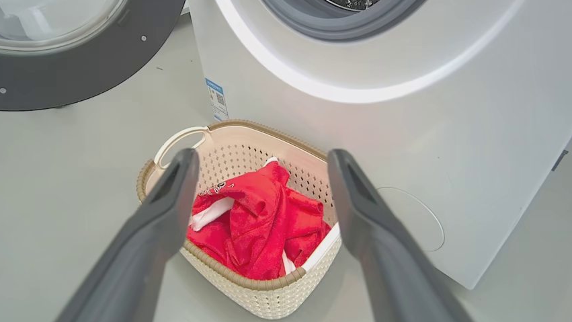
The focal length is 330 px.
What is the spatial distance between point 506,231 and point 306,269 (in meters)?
0.216

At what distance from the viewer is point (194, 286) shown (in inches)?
18.73

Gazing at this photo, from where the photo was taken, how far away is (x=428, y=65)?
347 millimetres

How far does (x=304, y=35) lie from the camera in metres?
0.432

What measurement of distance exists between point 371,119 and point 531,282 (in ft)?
1.065

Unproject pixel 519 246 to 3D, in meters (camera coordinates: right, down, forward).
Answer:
(0.346, 0.127, 0.523)

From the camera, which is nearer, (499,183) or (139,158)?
(499,183)

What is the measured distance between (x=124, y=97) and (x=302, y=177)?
645 mm

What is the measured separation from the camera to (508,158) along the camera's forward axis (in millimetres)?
329

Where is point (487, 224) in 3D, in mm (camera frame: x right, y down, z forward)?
(219, 69, 383)

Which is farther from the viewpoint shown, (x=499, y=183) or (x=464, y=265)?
(x=464, y=265)

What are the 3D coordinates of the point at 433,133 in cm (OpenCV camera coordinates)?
(15.5, -3.0, 36.8)

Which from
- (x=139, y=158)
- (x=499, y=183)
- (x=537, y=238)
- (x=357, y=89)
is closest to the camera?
(x=499, y=183)

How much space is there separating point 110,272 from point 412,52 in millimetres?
360

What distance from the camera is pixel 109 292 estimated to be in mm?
60

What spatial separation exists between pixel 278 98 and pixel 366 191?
0.421 metres

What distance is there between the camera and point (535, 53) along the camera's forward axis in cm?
27.2

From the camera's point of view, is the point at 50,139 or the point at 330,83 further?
the point at 50,139

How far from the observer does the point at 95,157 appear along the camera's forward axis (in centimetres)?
69.8

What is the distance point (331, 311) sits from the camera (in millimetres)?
452

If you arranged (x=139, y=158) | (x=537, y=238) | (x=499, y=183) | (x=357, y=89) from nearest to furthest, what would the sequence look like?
(x=499, y=183) → (x=357, y=89) → (x=537, y=238) → (x=139, y=158)

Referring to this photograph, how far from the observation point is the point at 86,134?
0.764 meters

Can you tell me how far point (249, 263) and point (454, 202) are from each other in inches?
10.06
